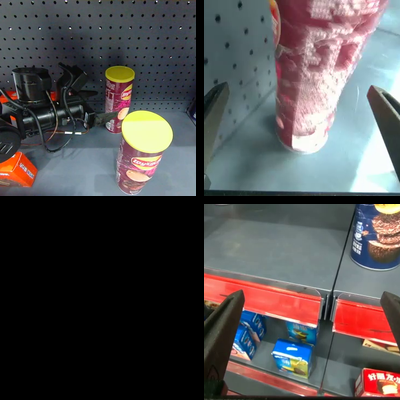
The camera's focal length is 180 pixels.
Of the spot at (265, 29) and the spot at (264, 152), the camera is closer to the spot at (265, 29).
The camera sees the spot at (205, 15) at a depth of 0.114 meters.
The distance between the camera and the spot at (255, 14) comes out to 0.156 meters.
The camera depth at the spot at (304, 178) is 0.203 meters.
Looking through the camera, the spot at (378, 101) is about 0.115 meters away.
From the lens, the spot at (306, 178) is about 0.204 meters away.
